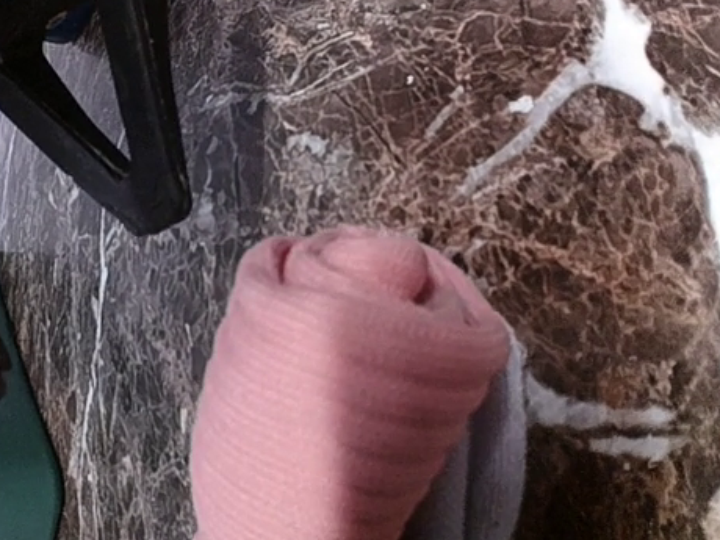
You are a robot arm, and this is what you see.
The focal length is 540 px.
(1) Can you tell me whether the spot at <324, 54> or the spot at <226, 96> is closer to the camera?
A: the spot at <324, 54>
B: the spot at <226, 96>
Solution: A
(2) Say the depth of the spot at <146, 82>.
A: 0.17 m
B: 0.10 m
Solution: B
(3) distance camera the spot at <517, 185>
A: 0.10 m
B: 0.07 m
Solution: A
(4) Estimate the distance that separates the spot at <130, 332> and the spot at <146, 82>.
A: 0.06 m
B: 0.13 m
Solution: B
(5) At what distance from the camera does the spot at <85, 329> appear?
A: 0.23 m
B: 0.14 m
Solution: A
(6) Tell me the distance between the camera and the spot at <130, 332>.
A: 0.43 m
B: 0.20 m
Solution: B
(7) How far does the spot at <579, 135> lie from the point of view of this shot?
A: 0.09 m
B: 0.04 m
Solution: A
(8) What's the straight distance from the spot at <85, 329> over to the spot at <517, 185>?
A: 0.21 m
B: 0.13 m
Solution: A
